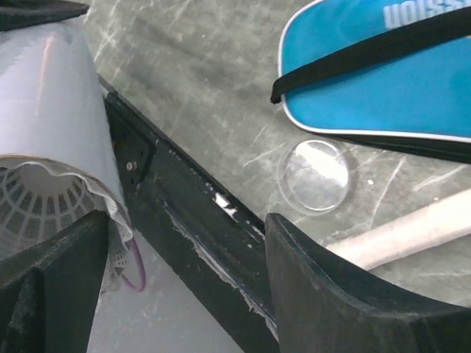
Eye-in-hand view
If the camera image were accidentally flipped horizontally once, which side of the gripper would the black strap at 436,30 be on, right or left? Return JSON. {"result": "left"}
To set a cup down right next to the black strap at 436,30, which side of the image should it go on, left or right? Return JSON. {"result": "right"}
